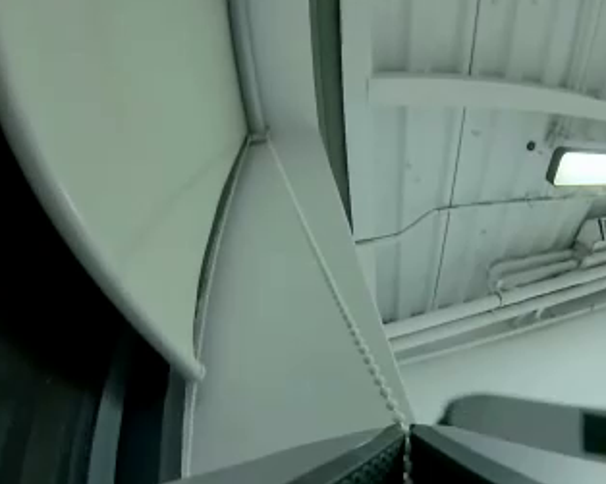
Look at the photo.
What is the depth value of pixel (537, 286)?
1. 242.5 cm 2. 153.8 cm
2
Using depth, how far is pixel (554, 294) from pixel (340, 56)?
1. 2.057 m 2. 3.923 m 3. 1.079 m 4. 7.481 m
1
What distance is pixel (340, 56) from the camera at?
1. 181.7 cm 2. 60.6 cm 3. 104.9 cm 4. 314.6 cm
3
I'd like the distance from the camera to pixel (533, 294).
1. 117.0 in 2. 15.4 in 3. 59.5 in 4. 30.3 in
3
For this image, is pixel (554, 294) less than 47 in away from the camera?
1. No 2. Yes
1
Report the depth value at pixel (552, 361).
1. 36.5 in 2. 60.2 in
2
